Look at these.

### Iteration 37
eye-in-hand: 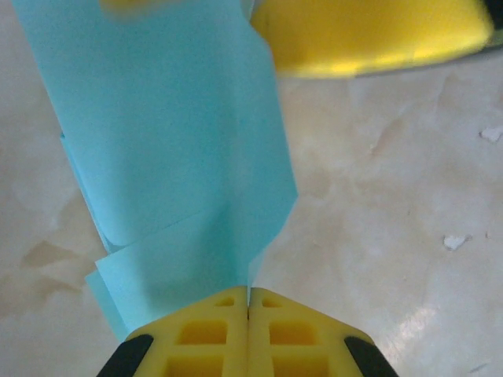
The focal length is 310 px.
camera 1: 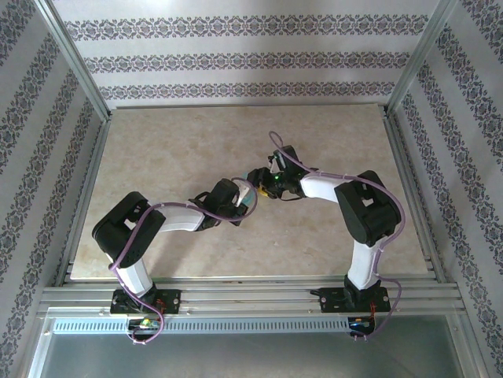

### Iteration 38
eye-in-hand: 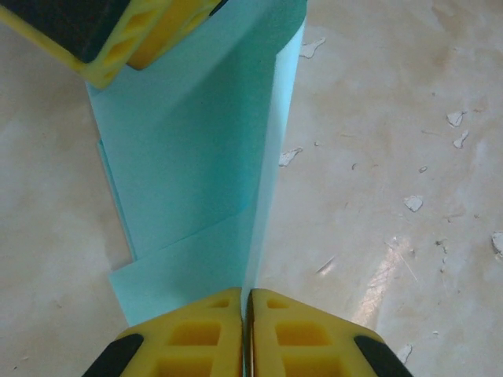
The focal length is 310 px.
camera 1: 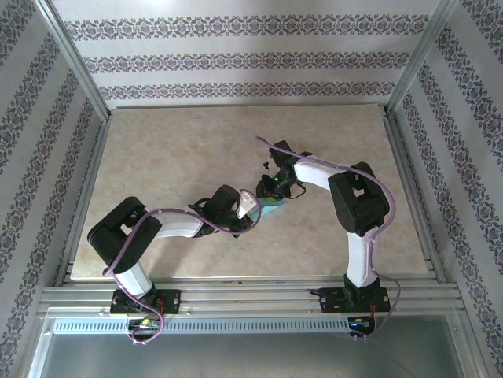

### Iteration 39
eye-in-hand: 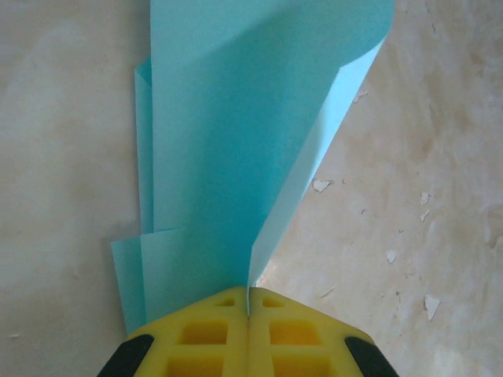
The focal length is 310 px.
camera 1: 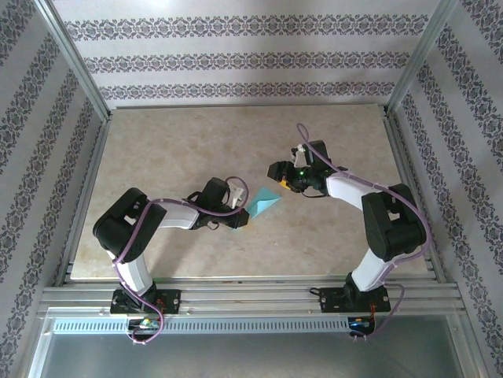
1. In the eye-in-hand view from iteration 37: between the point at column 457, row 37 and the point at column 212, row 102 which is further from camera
point at column 212, row 102
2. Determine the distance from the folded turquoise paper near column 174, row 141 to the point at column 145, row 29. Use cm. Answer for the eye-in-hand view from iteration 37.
4.8
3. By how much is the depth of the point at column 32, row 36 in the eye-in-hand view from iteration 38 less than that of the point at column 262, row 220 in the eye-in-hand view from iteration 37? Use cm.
4.0
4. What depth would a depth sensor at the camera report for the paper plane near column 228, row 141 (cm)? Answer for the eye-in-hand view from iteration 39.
10.1
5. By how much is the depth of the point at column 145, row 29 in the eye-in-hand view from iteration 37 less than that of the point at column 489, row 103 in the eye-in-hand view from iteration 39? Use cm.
12.6
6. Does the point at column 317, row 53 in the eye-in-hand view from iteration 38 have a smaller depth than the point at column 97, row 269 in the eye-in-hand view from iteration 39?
No
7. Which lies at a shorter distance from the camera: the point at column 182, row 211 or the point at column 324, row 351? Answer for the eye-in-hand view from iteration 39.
point at column 324, row 351
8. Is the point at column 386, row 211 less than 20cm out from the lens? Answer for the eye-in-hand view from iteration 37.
Yes
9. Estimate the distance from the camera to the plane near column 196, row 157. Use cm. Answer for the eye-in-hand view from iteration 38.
11.2
